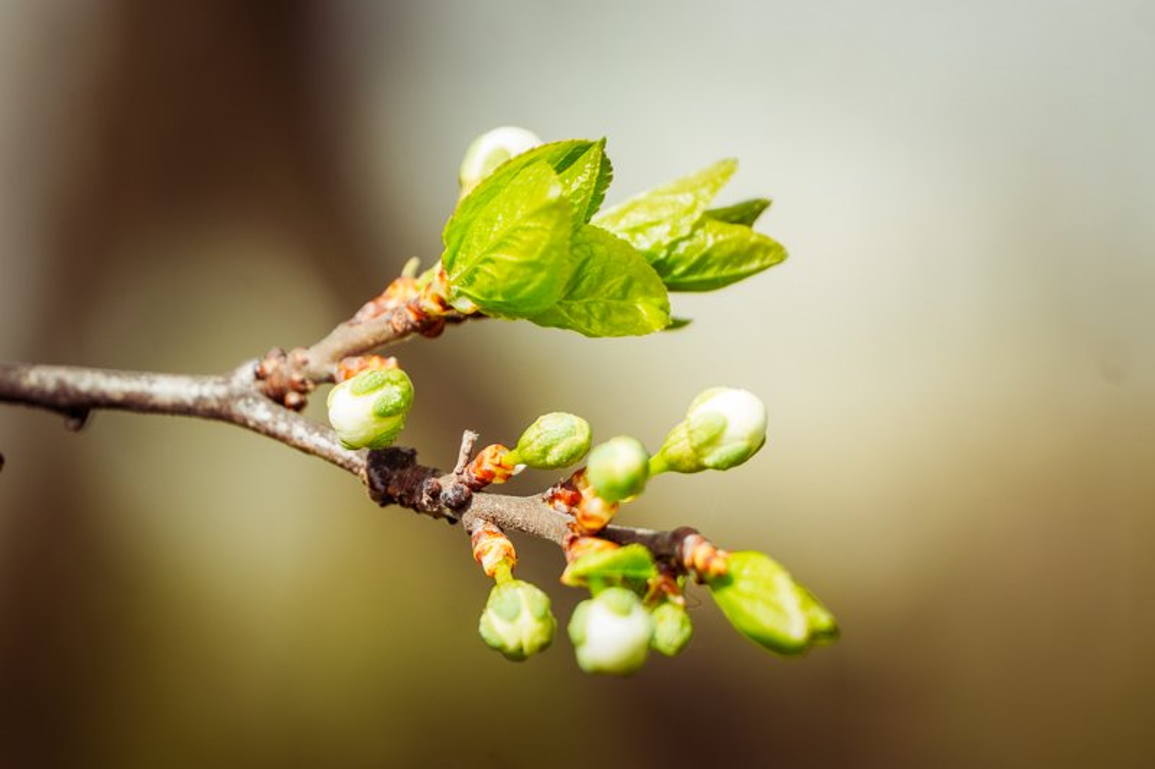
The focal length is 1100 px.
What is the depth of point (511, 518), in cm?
7.8
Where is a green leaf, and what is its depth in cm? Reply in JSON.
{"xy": [514, 247], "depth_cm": 7.4}
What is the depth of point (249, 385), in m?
0.091
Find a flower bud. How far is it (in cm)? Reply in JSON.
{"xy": [715, 433], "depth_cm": 7.3}
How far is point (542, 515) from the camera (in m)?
0.076
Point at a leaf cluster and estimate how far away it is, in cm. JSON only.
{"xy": [589, 248], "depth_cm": 7.7}
